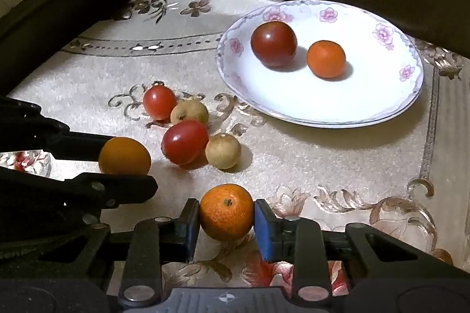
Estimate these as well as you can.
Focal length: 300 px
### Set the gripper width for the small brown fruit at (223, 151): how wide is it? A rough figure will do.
roughly 24 mm

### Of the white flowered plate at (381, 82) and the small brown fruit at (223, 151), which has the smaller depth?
the small brown fruit

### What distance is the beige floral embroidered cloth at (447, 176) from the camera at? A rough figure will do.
roughly 180 mm

